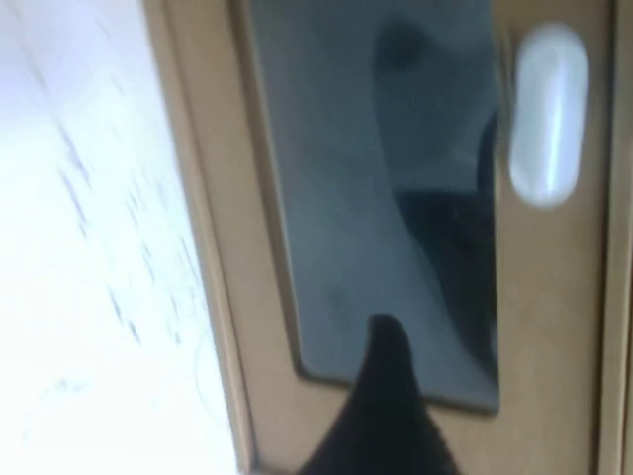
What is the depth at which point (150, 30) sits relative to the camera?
0.595ft

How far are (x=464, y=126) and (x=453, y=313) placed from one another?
57mm

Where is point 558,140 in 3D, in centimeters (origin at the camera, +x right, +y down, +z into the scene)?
(5.8, -2.4, 14.1)

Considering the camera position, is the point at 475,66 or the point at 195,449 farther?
the point at 195,449

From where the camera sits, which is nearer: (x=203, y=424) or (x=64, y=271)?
(x=64, y=271)

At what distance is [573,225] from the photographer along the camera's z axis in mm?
151

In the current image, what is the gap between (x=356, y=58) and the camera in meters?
0.16

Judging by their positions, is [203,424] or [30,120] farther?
[203,424]

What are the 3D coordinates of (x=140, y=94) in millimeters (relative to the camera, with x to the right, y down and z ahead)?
(-51, -46, 184)

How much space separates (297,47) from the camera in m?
0.17

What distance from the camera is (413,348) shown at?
193mm

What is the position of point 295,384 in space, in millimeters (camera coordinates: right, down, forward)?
(-5, 52, 223)

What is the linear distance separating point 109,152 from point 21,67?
0.111ft

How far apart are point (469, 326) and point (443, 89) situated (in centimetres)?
7.0

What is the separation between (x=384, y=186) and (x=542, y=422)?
0.08m

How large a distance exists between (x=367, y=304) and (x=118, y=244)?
0.08 m

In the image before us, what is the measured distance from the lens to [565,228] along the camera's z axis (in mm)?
152

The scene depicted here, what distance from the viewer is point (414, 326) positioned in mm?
189

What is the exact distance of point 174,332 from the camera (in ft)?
0.68

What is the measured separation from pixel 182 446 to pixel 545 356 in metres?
0.13

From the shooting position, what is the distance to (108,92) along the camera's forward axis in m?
0.17
